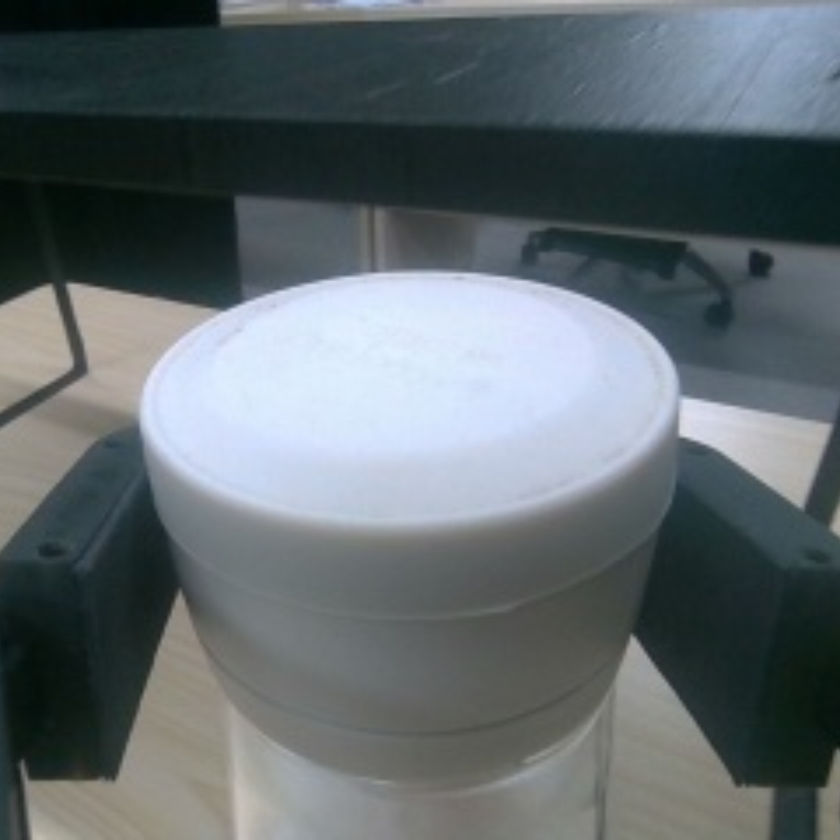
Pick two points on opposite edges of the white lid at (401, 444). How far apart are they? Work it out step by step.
Physical size ~ 4.6 cm
Edge pixels: (145, 444), (673, 444)
Size in pixels = 673 - 145 = 528 px
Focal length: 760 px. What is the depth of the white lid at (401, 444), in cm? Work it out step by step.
Distance from the camera = focal length * physical size / size in pixels = 760 * 4.6 / 528 = 6.6 cm
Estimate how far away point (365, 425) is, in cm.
6.5
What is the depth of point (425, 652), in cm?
6.1
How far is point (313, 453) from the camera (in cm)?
6.3
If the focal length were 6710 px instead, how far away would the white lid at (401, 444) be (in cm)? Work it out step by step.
Distance from the camera = focal length * physical size / size in pixels = 6710 * 4.6 / 528 = 58.5 cm
